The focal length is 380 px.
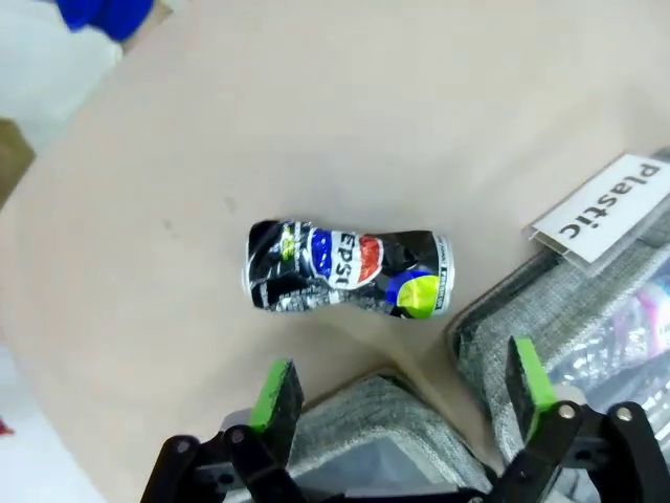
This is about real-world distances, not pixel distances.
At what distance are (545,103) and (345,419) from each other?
274 millimetres

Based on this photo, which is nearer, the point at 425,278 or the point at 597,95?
the point at 425,278

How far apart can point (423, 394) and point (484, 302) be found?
3.40 inches

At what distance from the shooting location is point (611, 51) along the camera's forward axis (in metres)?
0.23

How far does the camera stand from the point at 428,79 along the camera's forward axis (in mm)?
257

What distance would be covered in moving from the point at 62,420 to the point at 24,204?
0.839ft

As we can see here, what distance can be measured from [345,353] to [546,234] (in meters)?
0.17

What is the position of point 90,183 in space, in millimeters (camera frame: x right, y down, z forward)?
(-231, -69, 301)

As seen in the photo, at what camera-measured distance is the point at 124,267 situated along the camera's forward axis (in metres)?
0.30

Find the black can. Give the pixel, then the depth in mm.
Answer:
(350, 270), 229 mm

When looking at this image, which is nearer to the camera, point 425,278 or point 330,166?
point 425,278

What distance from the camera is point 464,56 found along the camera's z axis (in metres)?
0.25

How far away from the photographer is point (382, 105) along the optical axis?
0.865 feet

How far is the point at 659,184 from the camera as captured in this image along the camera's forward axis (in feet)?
0.60

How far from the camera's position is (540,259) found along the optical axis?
25.3cm

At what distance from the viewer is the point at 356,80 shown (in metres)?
0.26

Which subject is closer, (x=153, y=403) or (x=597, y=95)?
(x=597, y=95)

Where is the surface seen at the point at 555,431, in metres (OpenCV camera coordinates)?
(0.060, 0.047, 0.083)
